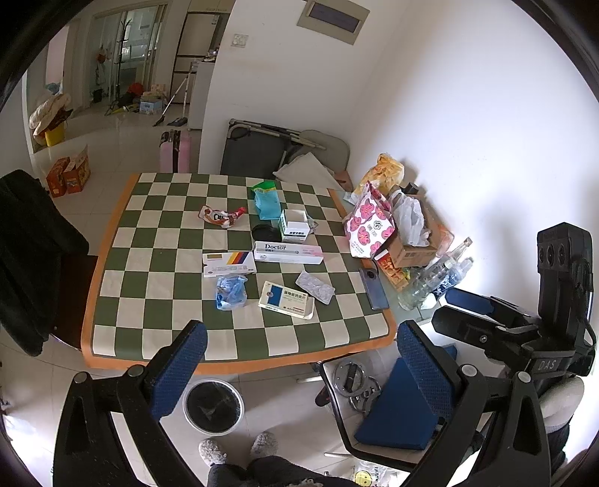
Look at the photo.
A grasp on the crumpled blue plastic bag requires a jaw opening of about 7.6 cm.
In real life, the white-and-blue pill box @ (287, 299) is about 14.5 cm long.
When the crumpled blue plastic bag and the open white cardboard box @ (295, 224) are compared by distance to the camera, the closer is the crumpled blue plastic bag.
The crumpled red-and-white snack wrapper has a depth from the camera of 68.9 cm.
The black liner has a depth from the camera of 81.0 cm.
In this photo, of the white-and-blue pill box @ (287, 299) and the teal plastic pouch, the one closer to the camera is the white-and-blue pill box.
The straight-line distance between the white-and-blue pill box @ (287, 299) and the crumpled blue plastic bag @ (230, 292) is 15.1 cm.
